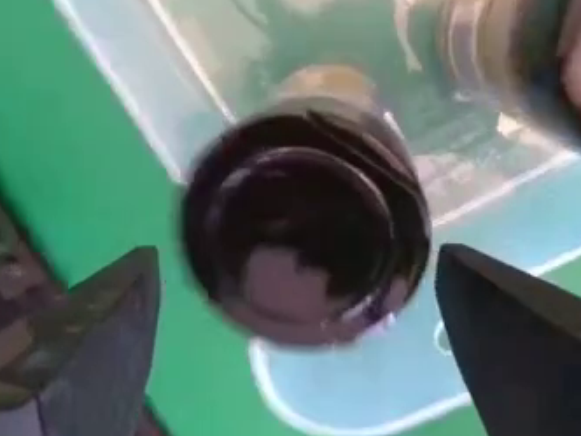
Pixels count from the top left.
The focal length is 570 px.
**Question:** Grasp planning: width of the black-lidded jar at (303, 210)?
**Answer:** 4.4 cm wide.

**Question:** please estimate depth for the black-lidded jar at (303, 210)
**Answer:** It's 9.7 cm away.

